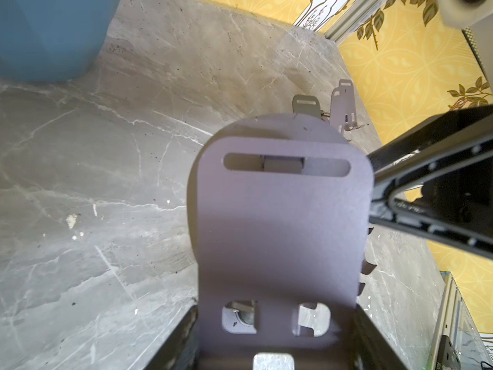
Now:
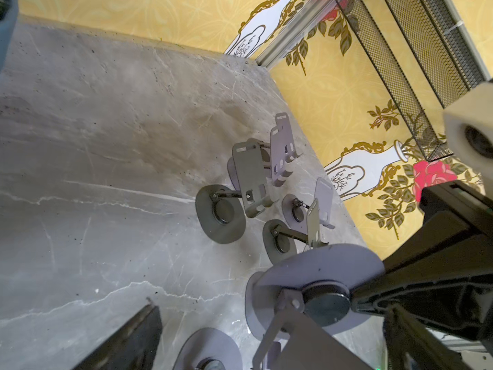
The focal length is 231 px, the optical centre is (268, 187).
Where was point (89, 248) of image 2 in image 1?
[165, 167]
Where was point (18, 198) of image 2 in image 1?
[120, 116]
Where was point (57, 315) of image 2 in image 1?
[140, 210]
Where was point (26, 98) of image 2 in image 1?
[130, 41]
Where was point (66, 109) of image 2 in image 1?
[158, 54]
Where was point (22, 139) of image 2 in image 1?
[126, 73]
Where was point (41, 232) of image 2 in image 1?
[133, 145]
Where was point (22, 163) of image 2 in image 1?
[124, 90]
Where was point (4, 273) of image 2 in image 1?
[108, 168]
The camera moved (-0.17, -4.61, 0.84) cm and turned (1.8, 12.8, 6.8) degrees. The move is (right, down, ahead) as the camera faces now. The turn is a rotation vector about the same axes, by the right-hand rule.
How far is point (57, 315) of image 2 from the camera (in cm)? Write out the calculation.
In image 1: (140, 210)
Lens distortion: small, but non-square pixels can throw off triangulation
Depth by eye: about 17.0 cm
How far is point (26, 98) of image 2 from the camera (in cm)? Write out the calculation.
In image 1: (130, 41)
Lens distortion: small, but non-square pixels can throw off triangulation
Depth by eye: about 21.0 cm
